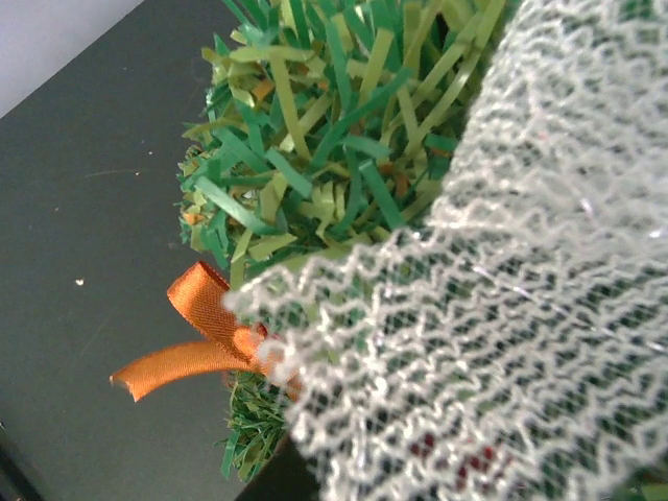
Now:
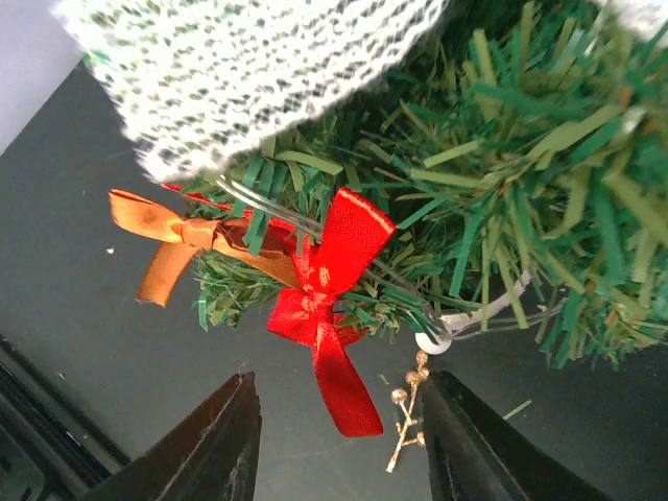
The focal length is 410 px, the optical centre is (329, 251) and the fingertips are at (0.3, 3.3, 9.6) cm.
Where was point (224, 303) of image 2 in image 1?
[256, 452]
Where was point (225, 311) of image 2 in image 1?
[257, 463]
